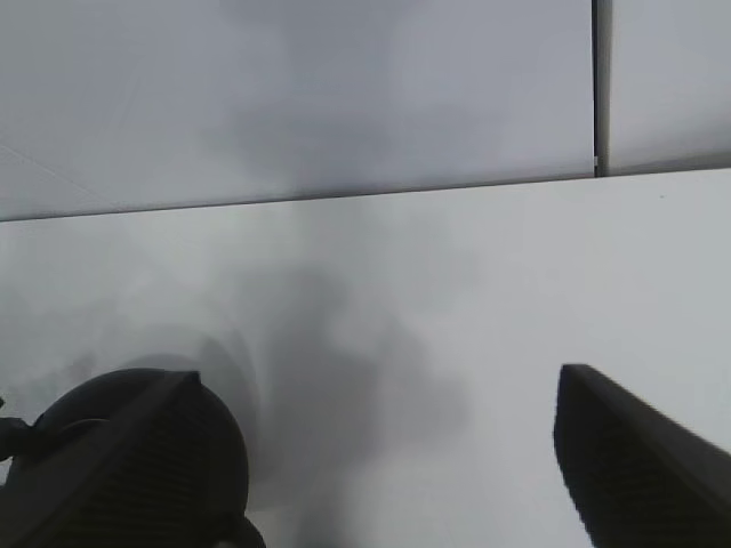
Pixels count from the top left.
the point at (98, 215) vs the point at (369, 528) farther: point at (98, 215)
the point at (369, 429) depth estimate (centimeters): 42.0
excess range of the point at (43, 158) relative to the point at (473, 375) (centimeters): 10.7
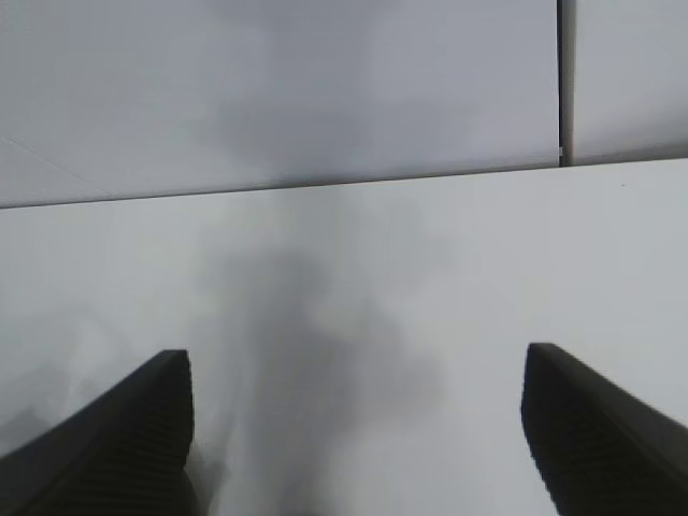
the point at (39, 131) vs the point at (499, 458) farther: point at (39, 131)
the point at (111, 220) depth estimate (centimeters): 57.2
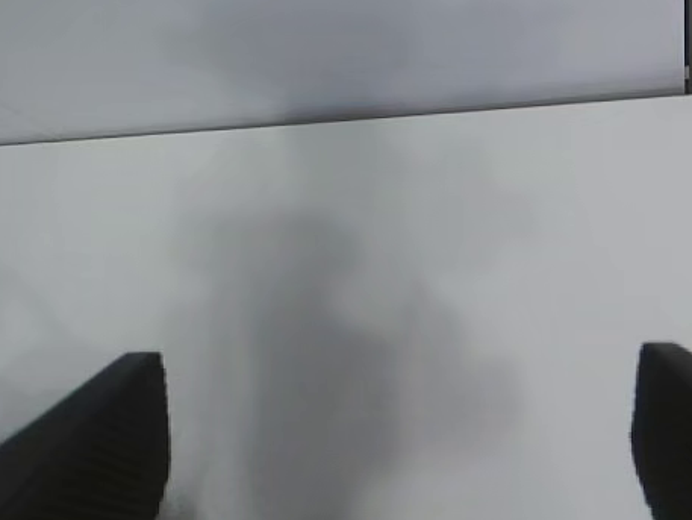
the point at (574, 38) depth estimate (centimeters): 45.6
